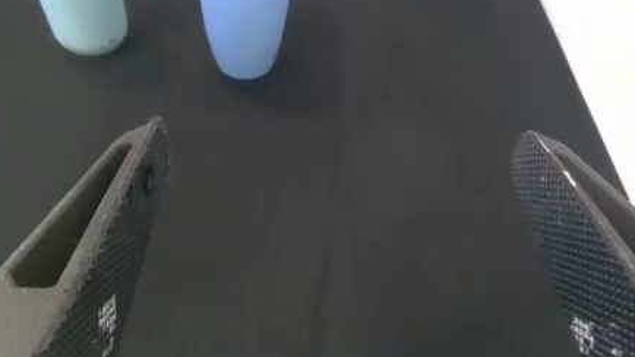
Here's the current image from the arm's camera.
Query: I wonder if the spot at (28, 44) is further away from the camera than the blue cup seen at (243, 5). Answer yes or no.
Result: Yes
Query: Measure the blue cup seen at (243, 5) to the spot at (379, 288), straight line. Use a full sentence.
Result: The distance separating the blue cup seen at (243, 5) and the spot at (379, 288) is roughly 231 millimeters.
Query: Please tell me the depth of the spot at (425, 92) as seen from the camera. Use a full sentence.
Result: The spot at (425, 92) is at a depth of 449 millimeters.
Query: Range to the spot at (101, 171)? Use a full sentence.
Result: The estimated depth of the spot at (101, 171) from the camera is 101 millimeters.
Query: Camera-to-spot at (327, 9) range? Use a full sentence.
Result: The depth at the spot at (327, 9) is 519 millimeters.
